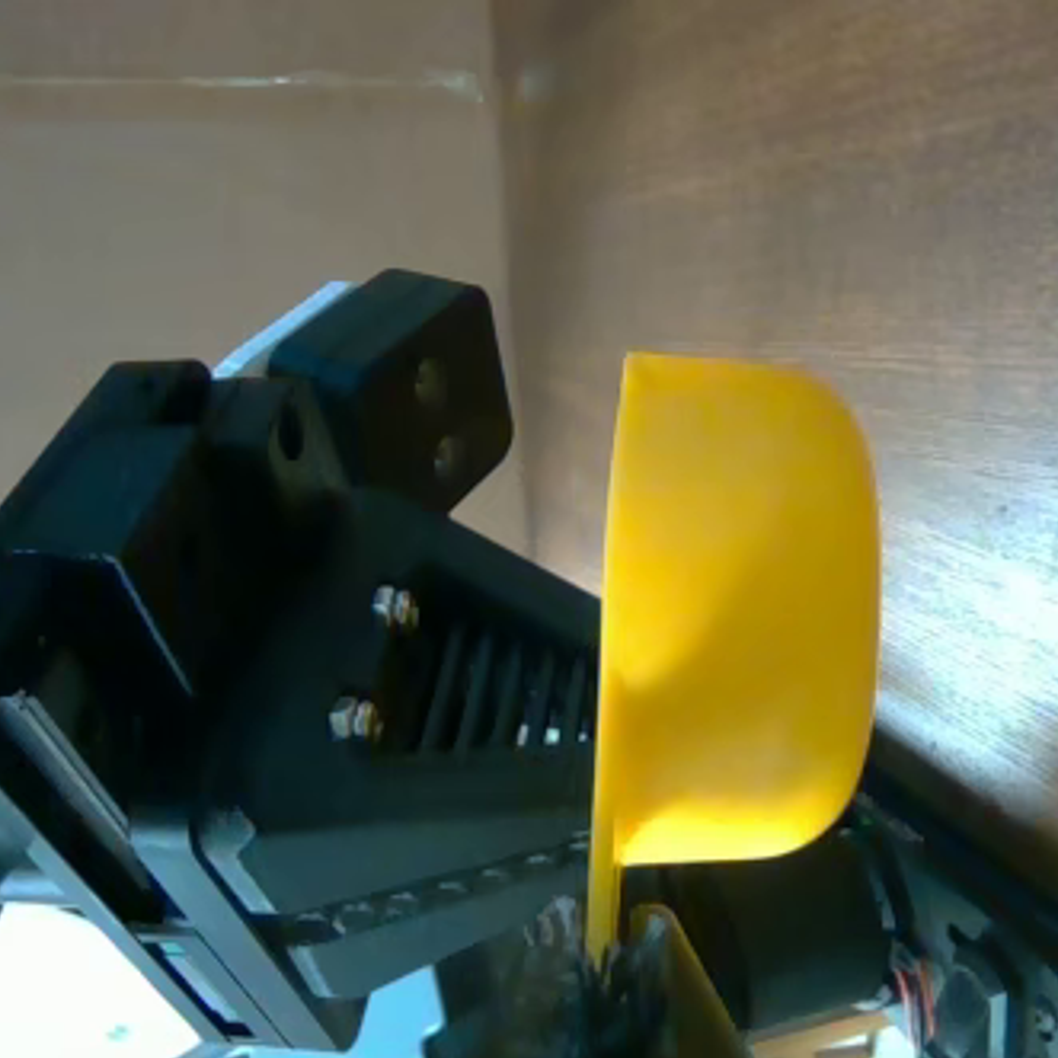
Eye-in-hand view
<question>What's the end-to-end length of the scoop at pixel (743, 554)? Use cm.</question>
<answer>5.3 cm.</answer>
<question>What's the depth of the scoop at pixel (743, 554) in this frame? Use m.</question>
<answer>0.105 m.</answer>
